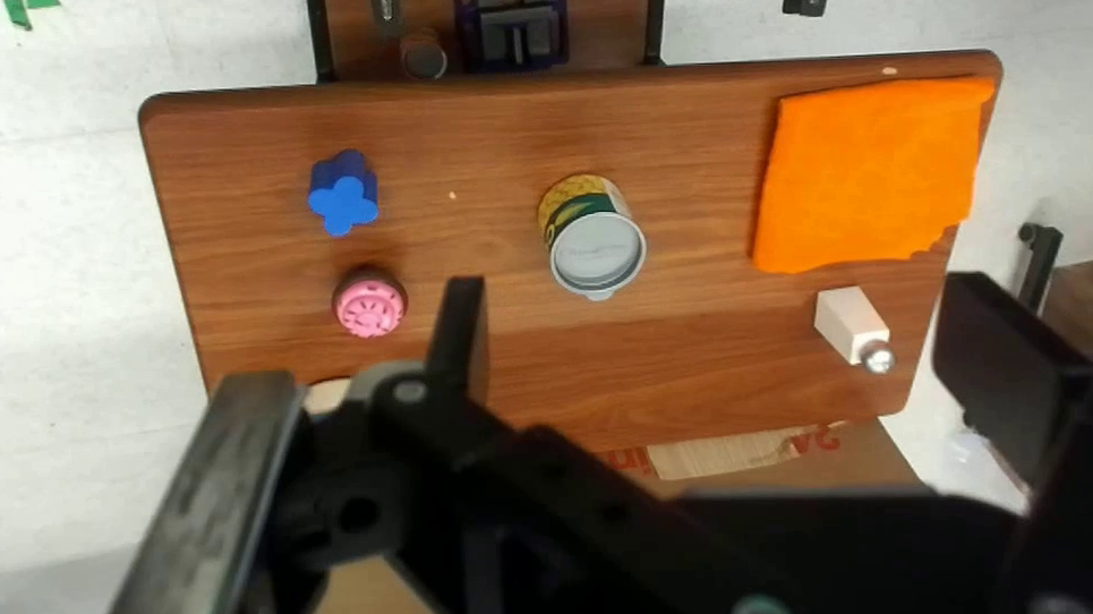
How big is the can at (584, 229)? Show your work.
Actual size ≈ 8.8 cm
Edge pixels: (558, 181), (617, 289)
Size in pixels = √((617 - 558)² + (289 - 181)²) = 123 px
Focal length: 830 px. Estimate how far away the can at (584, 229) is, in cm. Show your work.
Depth = focal length × actual size / size in pixels = 830 × 8.8 / 123 = 59.4 cm
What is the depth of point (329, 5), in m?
1.112
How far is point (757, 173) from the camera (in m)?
0.616
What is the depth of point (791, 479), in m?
0.747
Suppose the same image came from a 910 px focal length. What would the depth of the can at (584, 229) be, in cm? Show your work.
Depth = focal length × actual size / size in pixels = 910 × 8.8 / 123 = 65.1 cm
